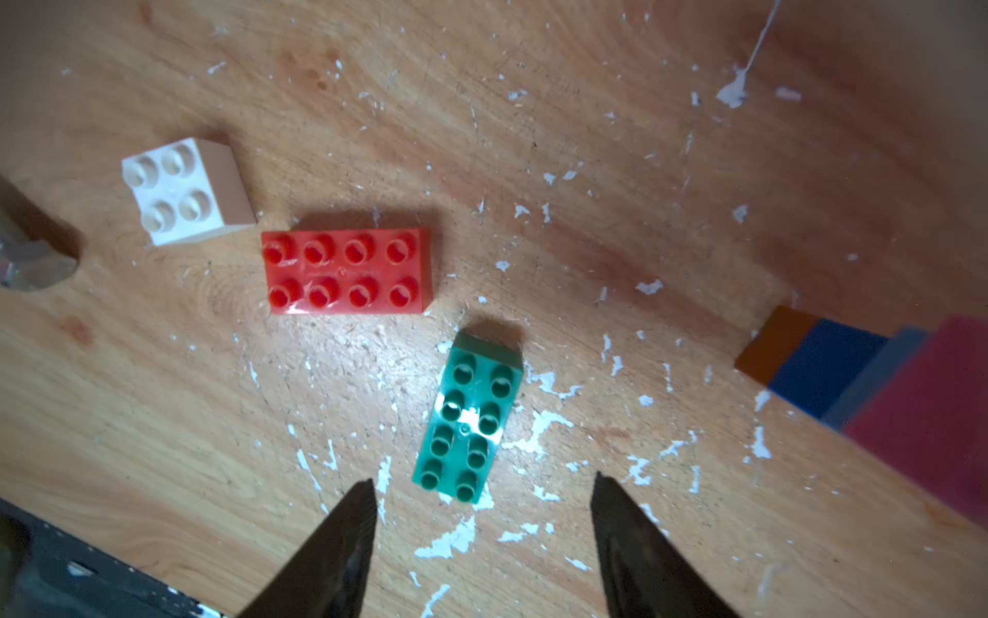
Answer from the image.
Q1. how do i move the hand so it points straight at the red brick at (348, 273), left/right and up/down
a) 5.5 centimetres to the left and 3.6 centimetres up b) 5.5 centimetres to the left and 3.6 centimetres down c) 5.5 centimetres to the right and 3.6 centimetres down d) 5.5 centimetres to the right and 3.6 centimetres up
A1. a

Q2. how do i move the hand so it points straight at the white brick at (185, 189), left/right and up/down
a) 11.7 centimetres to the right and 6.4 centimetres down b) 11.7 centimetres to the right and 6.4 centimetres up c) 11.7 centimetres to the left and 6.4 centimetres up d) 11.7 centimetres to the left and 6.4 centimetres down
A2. c

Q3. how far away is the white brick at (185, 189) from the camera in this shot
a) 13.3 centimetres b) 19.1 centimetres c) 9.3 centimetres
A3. a

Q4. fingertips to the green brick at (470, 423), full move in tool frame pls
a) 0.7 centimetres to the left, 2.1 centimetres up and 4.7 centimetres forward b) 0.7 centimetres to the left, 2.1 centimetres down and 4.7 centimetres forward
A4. b

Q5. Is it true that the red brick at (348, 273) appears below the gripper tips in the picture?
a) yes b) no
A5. b

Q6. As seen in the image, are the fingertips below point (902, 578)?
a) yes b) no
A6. b

